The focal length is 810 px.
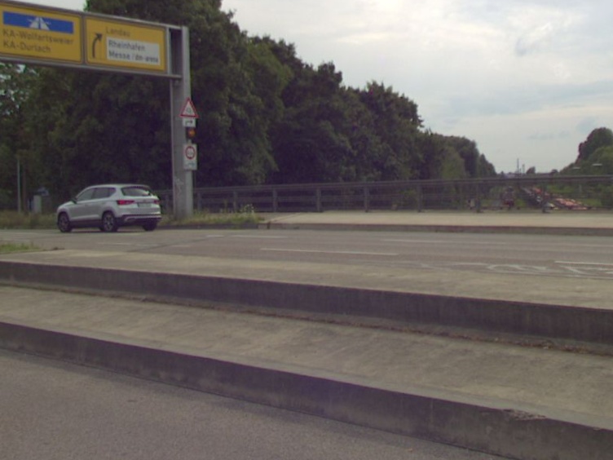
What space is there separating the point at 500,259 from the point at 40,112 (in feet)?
131

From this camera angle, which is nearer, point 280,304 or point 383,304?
point 383,304

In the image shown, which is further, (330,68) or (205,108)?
(330,68)

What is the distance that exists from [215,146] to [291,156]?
1271 centimetres

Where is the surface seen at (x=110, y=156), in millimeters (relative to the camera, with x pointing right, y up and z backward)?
(-9667, 3535, -40023)

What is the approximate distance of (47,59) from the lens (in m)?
25.1

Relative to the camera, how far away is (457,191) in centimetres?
2595

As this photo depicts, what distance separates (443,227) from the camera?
22193mm

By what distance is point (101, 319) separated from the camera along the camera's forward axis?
8618 mm

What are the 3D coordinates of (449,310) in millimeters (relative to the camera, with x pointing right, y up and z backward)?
(1150, -626, -6561)

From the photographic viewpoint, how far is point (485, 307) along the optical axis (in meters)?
6.34

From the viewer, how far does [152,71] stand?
28095mm

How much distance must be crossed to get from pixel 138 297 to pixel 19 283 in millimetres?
2584

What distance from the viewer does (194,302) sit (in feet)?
28.4

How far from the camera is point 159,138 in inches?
1523

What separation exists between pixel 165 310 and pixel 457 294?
128 inches

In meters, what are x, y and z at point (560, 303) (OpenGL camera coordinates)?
(1.98, -0.56, -6.34)

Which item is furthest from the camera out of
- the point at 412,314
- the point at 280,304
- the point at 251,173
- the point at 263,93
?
the point at 263,93

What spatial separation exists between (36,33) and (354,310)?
20688mm

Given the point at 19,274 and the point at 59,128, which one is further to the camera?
the point at 59,128

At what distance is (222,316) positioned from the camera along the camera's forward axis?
8.19m

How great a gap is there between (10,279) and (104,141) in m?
28.8

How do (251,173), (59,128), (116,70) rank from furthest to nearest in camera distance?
(251,173) > (59,128) > (116,70)
